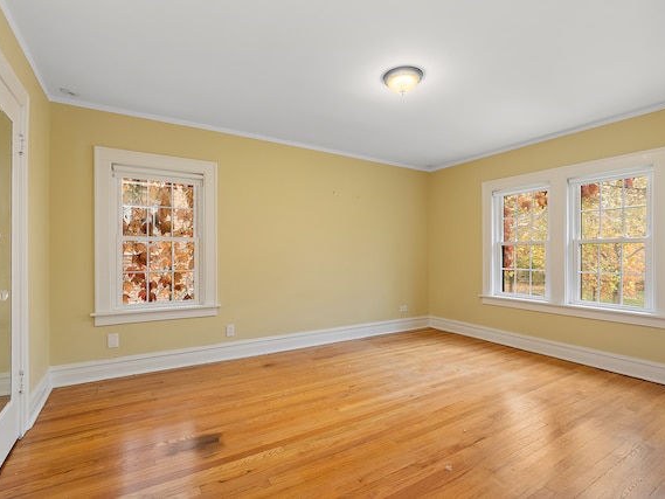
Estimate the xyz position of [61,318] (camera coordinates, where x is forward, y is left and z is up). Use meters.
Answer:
(3.15, 2.42, -0.61)

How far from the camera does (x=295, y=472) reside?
192 cm

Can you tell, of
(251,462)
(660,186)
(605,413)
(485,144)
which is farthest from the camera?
(485,144)

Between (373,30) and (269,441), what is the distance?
2661mm

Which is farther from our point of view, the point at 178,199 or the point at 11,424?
the point at 178,199

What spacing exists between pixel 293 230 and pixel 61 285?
2.36 m

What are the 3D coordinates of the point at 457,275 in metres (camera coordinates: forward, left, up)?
(5.20, -1.84, -0.38)

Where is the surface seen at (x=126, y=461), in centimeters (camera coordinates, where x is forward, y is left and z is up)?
(203, 118, -121)

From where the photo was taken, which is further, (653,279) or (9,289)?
(653,279)

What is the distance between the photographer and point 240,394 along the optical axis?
9.76 feet

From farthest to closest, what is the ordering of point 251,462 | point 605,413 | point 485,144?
point 485,144 > point 605,413 > point 251,462

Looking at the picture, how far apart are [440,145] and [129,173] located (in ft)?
11.6

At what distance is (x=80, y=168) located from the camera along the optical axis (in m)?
3.22

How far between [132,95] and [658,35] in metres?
3.89

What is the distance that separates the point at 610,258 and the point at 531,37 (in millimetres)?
2613

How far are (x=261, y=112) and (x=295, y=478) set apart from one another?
3.05 meters

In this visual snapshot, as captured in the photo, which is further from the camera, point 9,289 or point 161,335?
point 161,335

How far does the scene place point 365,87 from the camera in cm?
292

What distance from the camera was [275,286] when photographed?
4239mm

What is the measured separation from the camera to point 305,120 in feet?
12.1

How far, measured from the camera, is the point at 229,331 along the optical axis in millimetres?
3920

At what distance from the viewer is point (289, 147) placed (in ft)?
14.2

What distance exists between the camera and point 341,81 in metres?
2.82
